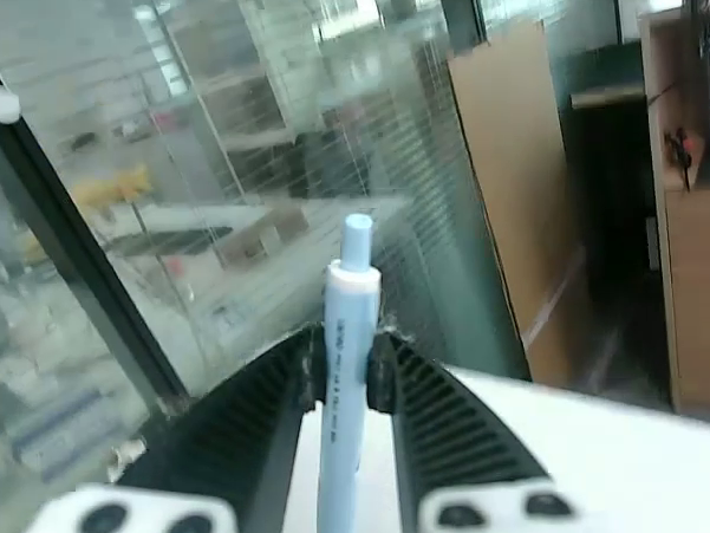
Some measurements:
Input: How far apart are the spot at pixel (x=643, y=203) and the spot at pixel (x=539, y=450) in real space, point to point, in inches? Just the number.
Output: 65.1
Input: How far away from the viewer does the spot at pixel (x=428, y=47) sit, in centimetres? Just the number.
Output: 110.2
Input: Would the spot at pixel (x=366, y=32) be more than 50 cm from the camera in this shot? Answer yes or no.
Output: Yes.
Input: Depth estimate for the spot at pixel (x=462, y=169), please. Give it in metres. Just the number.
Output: 1.200
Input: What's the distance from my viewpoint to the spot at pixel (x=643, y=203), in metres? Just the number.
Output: 1.866
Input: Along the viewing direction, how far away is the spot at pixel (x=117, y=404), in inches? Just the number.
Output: 27.2
